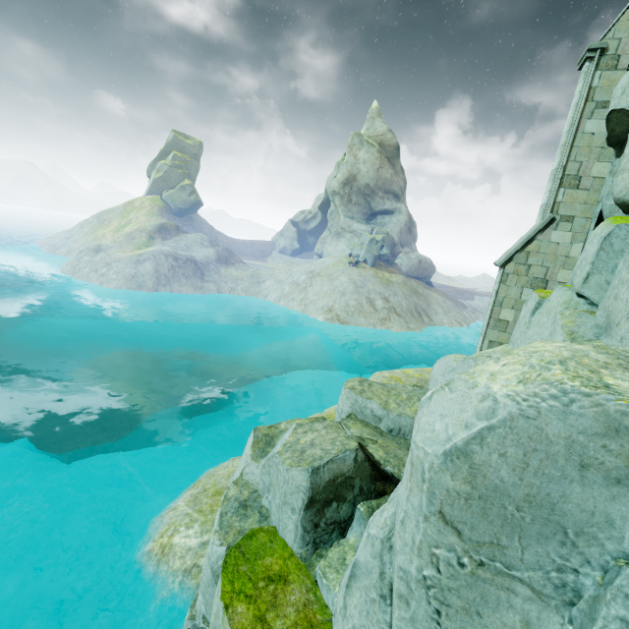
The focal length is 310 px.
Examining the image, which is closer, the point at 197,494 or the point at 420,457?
the point at 420,457

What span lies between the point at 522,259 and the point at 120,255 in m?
44.6

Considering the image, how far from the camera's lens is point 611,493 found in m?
2.62

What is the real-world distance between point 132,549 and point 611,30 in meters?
20.3

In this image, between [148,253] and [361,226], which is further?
[361,226]

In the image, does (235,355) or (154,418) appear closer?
(154,418)

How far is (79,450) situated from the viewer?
54.9 ft

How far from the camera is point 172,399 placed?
84.6 feet

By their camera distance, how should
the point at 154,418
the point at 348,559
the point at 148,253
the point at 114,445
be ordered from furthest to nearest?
the point at 148,253 → the point at 154,418 → the point at 114,445 → the point at 348,559

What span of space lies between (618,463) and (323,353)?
30524 millimetres

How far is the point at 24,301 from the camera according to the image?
37469mm

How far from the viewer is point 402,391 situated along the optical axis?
10.6 metres

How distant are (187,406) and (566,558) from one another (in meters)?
23.3

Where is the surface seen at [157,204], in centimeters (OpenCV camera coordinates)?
(-2949, -2061, 5916)

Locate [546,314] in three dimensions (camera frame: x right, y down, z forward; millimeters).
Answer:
(6276, 13, 8492)

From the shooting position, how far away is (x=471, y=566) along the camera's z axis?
121 inches

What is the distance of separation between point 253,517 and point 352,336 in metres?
29.0

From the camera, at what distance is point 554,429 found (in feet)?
8.87

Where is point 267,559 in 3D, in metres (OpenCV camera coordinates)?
(-0.84, 4.39, 5.64)

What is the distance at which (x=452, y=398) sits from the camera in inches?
128

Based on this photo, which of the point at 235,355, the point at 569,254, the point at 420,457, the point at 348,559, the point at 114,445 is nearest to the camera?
the point at 420,457

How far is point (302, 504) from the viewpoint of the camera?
19.8 feet

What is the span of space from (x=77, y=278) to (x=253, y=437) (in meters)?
41.7
